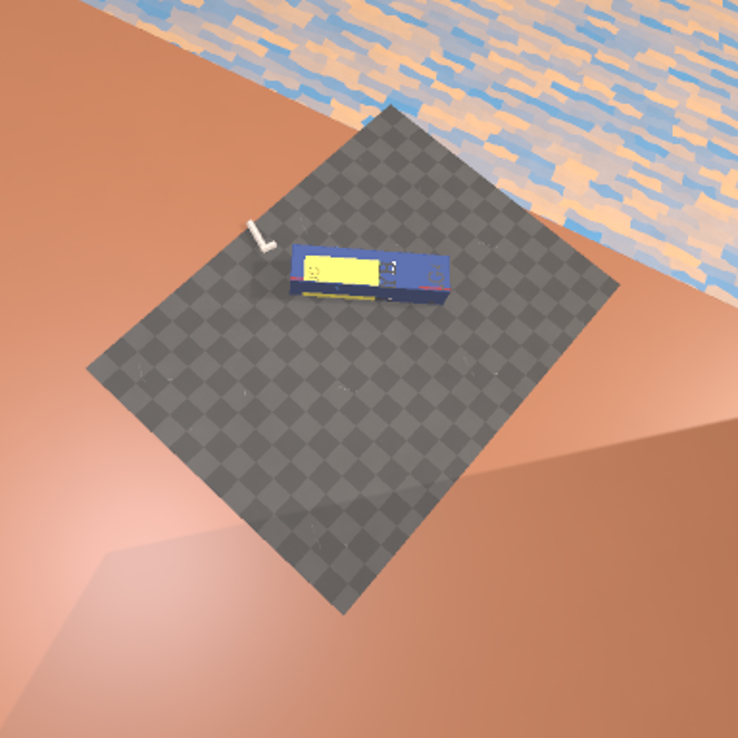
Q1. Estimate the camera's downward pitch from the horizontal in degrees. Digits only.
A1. 69

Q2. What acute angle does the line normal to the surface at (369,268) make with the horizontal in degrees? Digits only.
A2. 90

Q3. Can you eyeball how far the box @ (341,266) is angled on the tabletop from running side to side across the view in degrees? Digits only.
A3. 1

